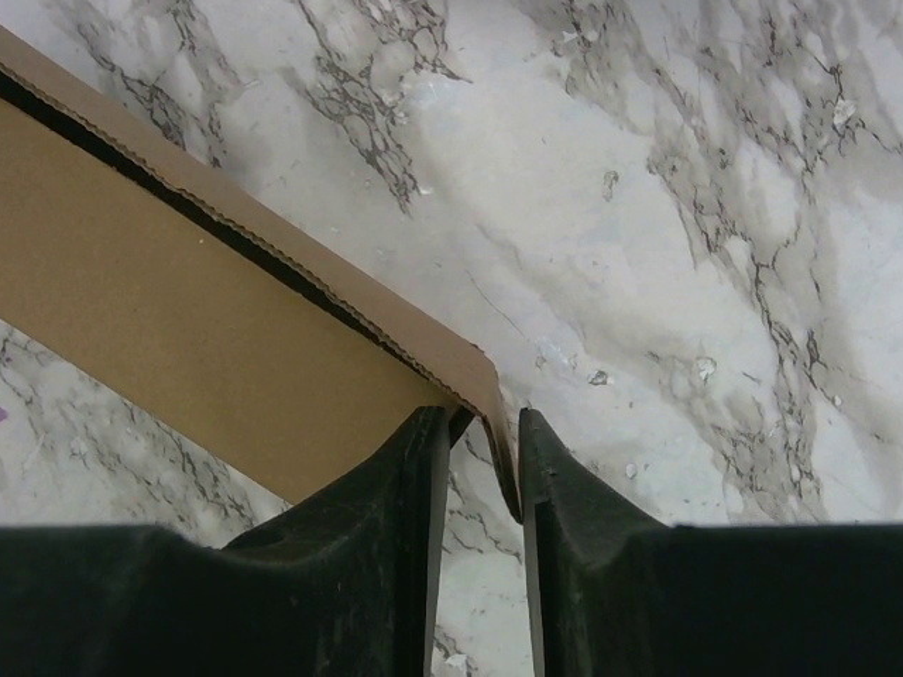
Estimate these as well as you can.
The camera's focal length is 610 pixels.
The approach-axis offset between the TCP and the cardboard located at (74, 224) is 4.8 centimeters.
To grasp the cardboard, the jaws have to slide left.
